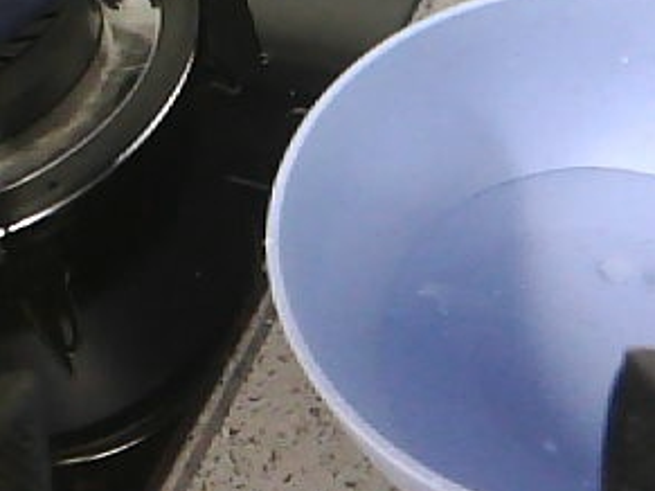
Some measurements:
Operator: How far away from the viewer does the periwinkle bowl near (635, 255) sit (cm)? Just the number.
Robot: 30.0
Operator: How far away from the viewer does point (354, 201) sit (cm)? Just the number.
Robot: 28.4
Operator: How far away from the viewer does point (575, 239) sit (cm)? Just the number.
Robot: 30.6
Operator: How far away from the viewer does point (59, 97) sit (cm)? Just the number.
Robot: 36.2
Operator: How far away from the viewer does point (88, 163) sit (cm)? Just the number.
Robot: 35.0
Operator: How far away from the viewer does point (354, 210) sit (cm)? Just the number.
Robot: 28.4
